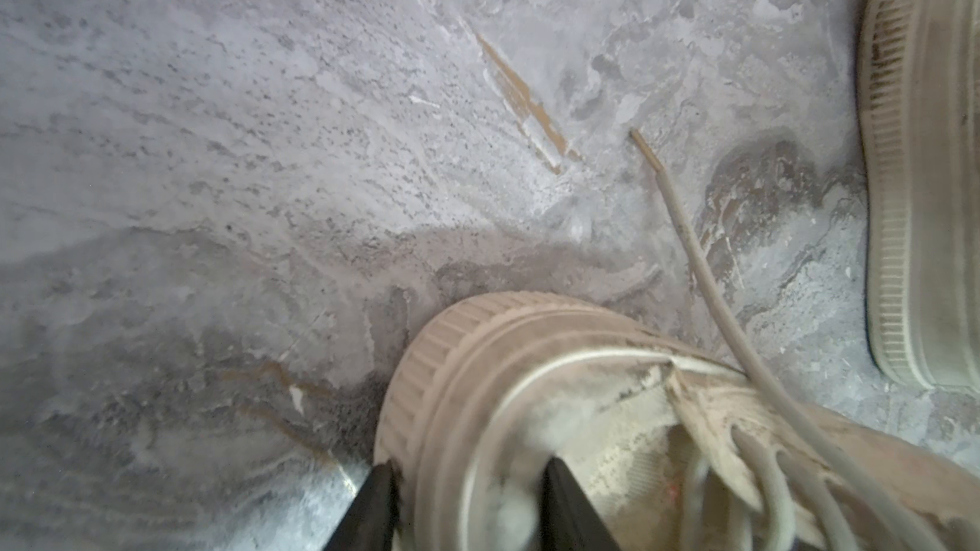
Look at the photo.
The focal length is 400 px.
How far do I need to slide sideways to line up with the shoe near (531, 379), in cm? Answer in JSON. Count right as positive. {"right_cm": 1.4}
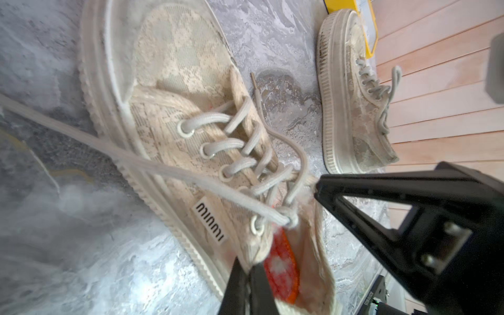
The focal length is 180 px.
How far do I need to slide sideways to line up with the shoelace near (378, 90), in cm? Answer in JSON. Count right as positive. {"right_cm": 18.4}
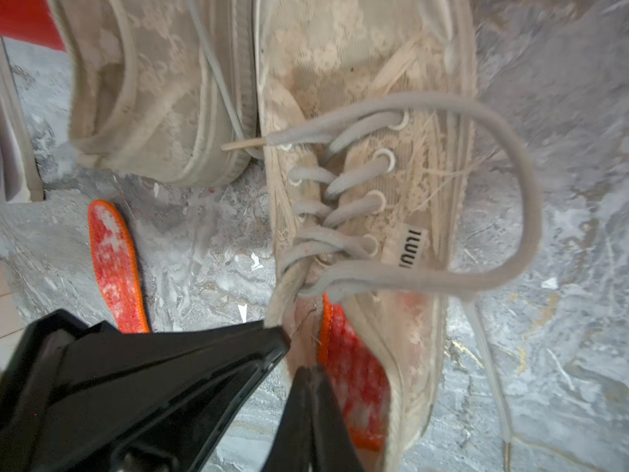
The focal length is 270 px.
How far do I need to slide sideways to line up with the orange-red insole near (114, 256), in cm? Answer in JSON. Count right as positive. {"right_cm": -21.8}
